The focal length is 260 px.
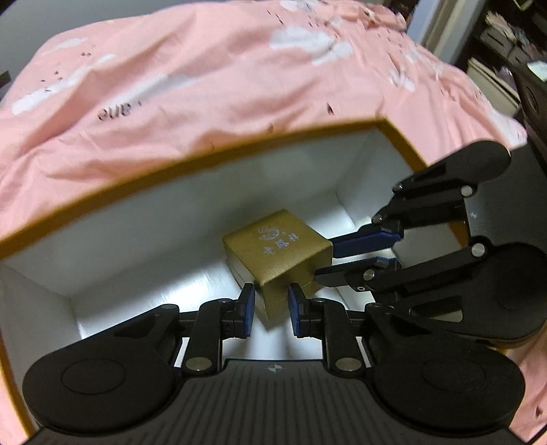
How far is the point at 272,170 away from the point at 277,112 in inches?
6.71

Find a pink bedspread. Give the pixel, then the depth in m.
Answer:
[204,68], 0.323 m

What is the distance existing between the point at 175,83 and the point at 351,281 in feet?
1.122

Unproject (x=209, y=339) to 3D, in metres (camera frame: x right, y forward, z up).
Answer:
(-0.020, 0.073, -0.035)

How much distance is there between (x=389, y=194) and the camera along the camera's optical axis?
0.213m

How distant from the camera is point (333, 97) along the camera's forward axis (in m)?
0.351

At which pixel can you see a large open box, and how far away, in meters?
[220, 154], 0.134 meters

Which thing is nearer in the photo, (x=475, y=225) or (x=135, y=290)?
(x=475, y=225)

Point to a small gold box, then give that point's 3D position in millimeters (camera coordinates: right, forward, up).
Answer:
(279, 255), at (3, 161, -17)

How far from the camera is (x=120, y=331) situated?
0.070 meters

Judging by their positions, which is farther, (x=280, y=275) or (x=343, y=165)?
(x=343, y=165)

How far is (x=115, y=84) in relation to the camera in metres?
0.277

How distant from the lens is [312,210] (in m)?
0.261

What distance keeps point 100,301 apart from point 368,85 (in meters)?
0.543

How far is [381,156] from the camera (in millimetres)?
204

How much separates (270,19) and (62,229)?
55.1cm

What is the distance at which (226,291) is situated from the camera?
0.678 feet

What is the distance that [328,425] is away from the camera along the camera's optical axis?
0.040 m

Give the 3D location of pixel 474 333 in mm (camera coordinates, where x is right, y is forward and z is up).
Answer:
(77, 69, -40)
